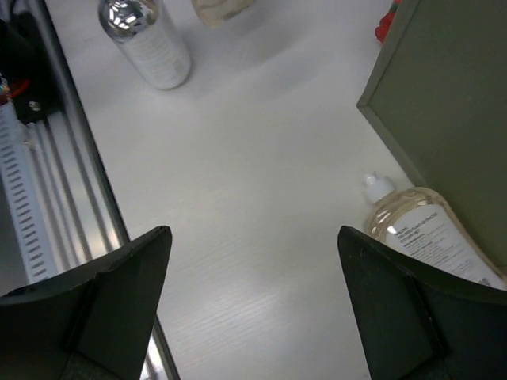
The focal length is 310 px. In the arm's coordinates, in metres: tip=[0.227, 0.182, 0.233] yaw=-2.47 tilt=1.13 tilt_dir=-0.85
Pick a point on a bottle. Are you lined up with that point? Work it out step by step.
Bottle: pixel (139, 25)
Going straight down, the gripper lands at: (274, 258)
Offset right in the image ~ -0.134 m
Offset up in the image ~ 0.239 m
Image right, in the arm's axes = (cos(yaw), sin(yaw)) = (cos(-2.47), sin(-2.47)) = (-0.783, -0.622)
Image up, in the arm's axes = (-sin(yaw), cos(yaw)) = (0.622, -0.783)
Move = offset right * image right + offset up * image up = -0.134 * (-0.783, -0.622) + 0.239 * (0.622, -0.783) = (0.254, -0.104) m
Goal = tip + move = (0.227, 0.182) + (0.254, -0.104) = (0.481, 0.078) m
Length of the move = sqrt(0.254**2 + (-0.104)**2) = 0.274 m
Lined up (within 0.02 m)? 0.274 >= 0.02, so no
